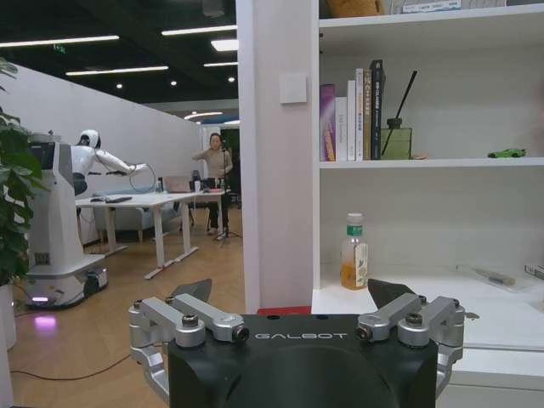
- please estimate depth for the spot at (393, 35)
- Maybe 34.1 inches.
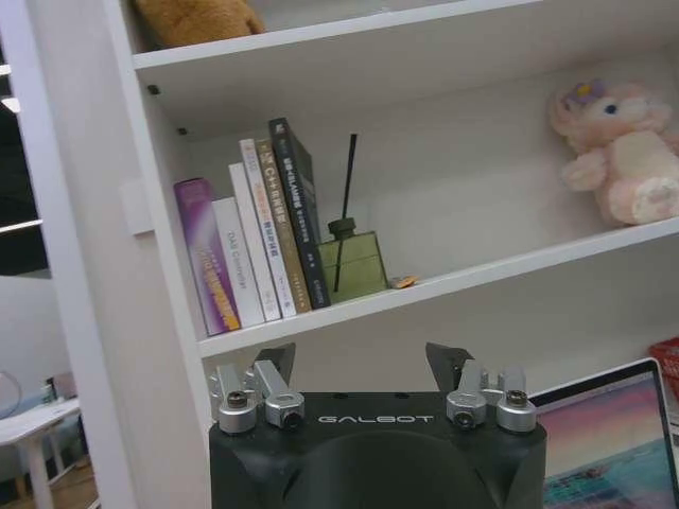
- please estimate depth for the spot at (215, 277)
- Maybe 20.9 inches.
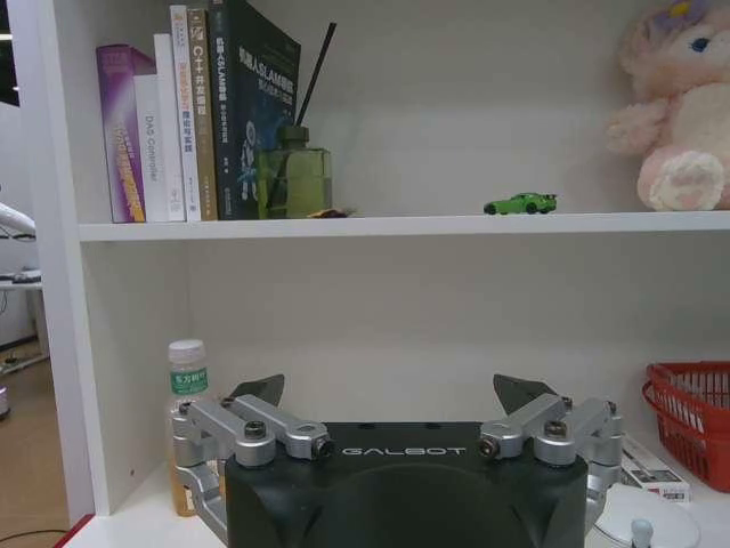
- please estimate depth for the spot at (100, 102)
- Maybe 20.4 inches.
